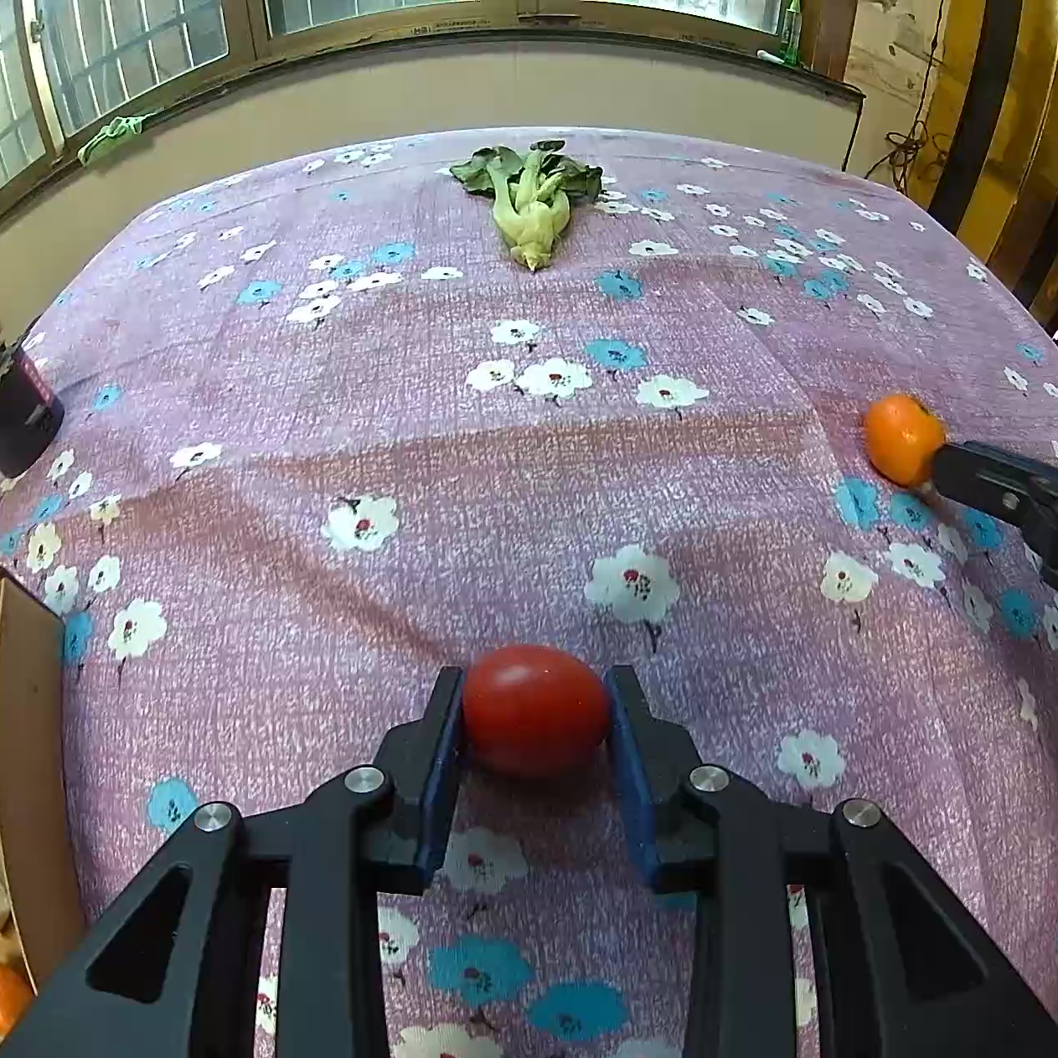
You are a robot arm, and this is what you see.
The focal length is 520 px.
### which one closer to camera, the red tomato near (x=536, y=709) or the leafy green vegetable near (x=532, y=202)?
The red tomato, by the look of it.

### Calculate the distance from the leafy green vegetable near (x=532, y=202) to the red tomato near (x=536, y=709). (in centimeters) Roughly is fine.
23 centimeters

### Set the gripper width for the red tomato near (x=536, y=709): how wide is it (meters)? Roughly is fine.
Looks like 0.03 meters.

